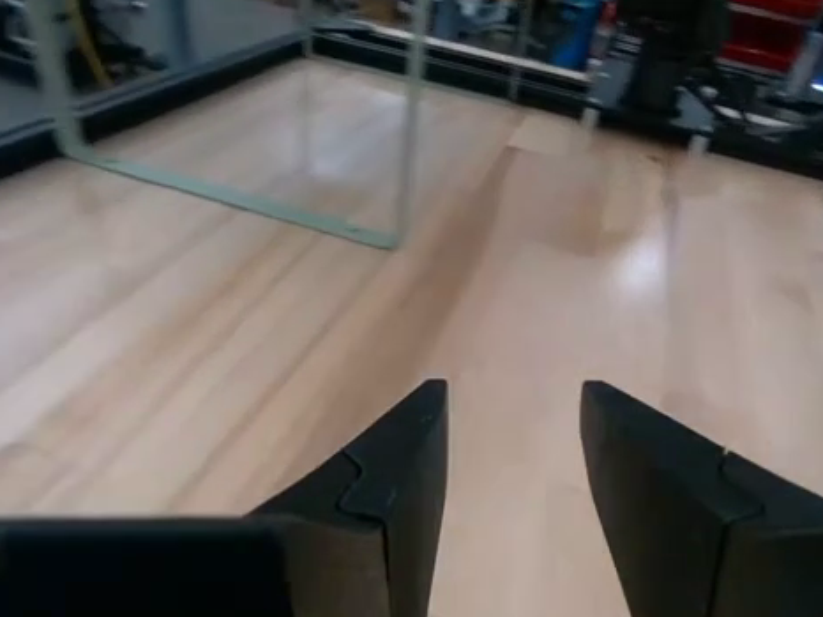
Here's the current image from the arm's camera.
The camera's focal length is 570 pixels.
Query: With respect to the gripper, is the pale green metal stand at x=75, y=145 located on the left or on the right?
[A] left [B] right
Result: A
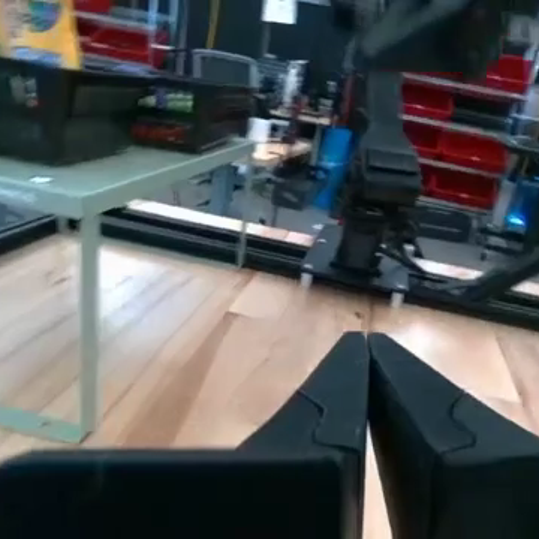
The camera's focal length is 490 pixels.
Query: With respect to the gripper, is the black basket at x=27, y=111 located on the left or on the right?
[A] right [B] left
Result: B
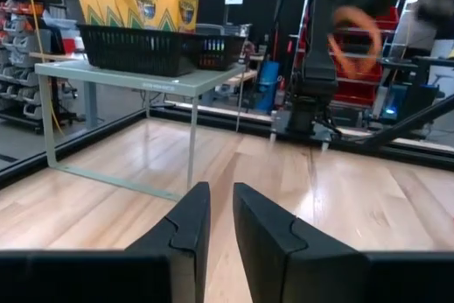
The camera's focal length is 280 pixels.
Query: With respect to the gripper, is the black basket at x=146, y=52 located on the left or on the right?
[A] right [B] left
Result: B
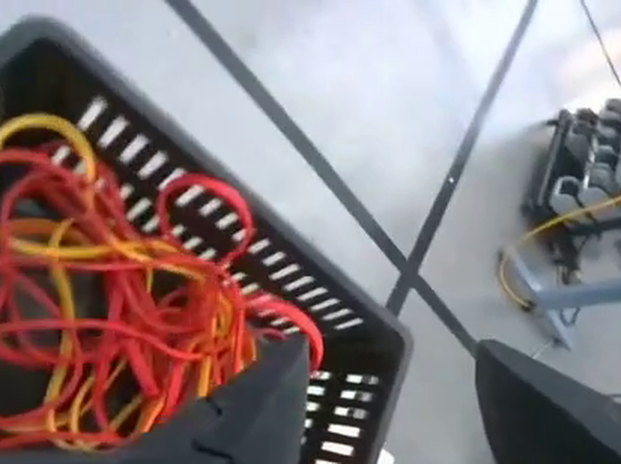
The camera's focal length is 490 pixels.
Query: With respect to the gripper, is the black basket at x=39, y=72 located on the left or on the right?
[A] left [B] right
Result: A
